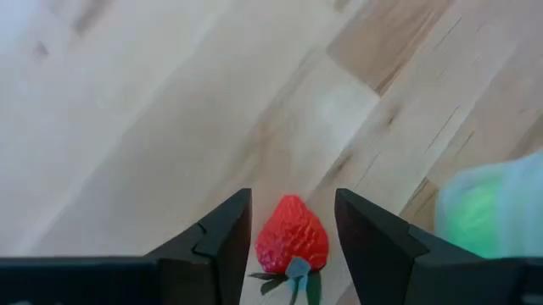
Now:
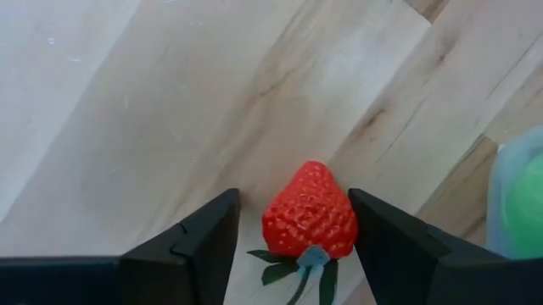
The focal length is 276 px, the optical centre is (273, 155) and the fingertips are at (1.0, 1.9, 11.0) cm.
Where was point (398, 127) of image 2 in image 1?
[361, 171]
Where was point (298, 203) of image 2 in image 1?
[280, 228]
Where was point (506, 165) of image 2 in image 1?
[446, 200]
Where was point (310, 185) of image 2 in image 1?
[287, 214]
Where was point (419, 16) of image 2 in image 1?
[372, 91]
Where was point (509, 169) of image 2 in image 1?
[449, 203]
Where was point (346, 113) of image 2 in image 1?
[321, 160]
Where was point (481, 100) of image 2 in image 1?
[422, 152]
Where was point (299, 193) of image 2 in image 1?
[280, 221]
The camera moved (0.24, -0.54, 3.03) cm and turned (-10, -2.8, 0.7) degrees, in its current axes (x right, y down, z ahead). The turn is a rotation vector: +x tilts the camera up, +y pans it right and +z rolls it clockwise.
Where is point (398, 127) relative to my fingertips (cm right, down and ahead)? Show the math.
Match in image 1: (361, 171)
Lens distortion: small
With the camera's turn undone = (361, 171) rotated by (10, 2.8, -0.7) degrees = (377, 121)
Parallax in x = 377 - 398 = -21 px
Pixels from centre = 377 - 273 = 104 px
Depth = (focal length · move right - pixels from centre · move ahead) / parallax = (276 · 0.24 - 104 · 3.03) / (-21) = (66.24 - 315.12) / (-21) = -248.88 / (-21) = 11.9 cm
Right of the camera = (x - centre x) · depth / focal length = (398 - 273) · 11.9 / 276 = 5.4 cm
Down from the camera = (y - centre y) · depth / focal length = (127 - 155) · 11.9 / 276 = -1.2 cm
From the fingertips = (right, down, depth) - fingertips = (5.4, -1.2, 11.9) - (1.0, 1.9, 11.0) = (4.4, -3.1, 0.9) cm
Between the fingers? no
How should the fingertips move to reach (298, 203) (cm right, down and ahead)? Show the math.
Match in image 1: (280, 228)
Lens distortion: small
With the camera's turn undone = (280, 228) rotated by (10, 2.8, -0.7) degrees = (294, 178)
Parallax in y = 178 - 203 = -25 px
Pixels from centre = 178 - 155 = 23 px
Depth = (focal length · move down - pixels from centre · move ahead) / parallax = (276 · (-0.54) - 23 · 3.03) / (-25) = (-149.04 - 69.69) / (-25) = -218.73 / (-25) = 8.7 cm
Right of the camera = (x - centre x) · depth / focal length = (298 - 273) · 8.7 / 276 = 0.8 cm
Down from the camera = (y - centre y) · depth / focal length = (203 - 155) · 8.7 / 276 = 1.5 cm
From the fingertips = (right, down, depth) - fingertips = (0.8, 1.5, 8.7) - (1.0, 1.9, 11.0) = (-0.2, -0.4, -2.3) cm
Between the fingers? maybe
